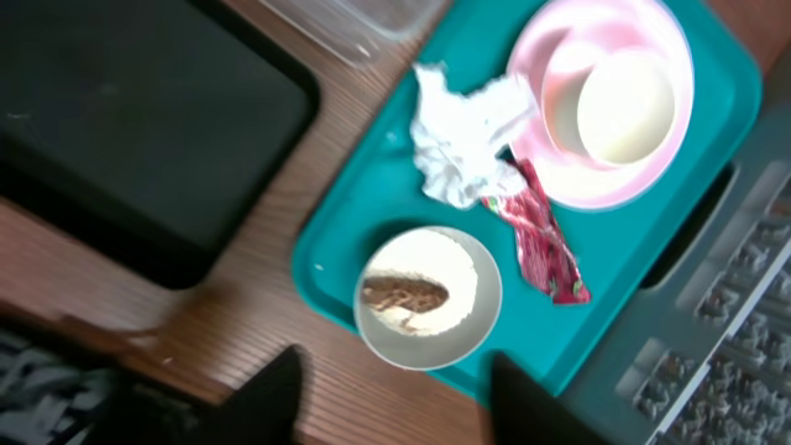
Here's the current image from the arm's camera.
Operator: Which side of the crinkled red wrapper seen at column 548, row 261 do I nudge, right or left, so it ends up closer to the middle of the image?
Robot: right
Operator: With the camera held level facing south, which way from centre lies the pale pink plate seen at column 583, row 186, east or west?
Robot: west
